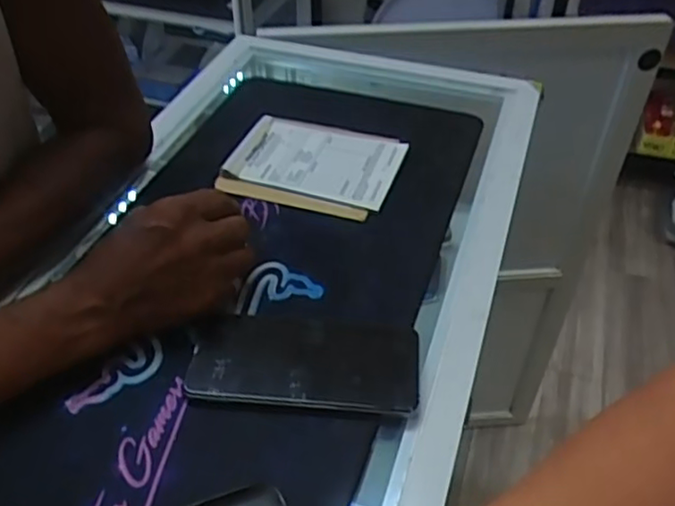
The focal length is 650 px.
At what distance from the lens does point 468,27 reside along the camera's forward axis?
0.981 metres

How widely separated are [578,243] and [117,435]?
1008mm

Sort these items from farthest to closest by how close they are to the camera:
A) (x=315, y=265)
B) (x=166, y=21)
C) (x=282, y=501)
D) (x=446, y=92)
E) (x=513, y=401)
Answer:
(x=166, y=21) → (x=513, y=401) → (x=446, y=92) → (x=315, y=265) → (x=282, y=501)

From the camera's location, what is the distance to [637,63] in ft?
3.235

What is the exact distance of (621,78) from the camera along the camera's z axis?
3.265 feet

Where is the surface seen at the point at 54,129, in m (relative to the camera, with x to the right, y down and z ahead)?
(-0.268, -0.117, 0.615)

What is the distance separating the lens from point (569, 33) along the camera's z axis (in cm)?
102.4

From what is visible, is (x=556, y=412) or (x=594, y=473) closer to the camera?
(x=594, y=473)

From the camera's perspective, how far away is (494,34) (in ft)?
3.186

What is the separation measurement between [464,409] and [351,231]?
213 mm

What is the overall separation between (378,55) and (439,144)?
21.9 centimetres

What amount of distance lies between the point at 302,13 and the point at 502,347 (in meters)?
1.274

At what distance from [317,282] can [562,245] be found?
81.3cm

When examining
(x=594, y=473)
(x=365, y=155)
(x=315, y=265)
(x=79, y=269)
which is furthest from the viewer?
(x=365, y=155)

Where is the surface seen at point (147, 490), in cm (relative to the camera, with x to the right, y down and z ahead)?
(-12.3, 15.5, 42.4)

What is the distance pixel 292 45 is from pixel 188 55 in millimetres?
1468

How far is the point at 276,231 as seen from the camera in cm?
61.5

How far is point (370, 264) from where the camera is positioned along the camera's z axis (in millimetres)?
574

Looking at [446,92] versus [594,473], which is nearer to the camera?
[594,473]

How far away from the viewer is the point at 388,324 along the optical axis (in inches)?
20.30

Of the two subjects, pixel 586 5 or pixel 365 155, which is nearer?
pixel 365 155

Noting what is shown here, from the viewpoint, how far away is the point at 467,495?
1.520 meters

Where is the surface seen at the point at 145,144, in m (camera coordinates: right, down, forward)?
(-0.193, -0.109, 0.654)
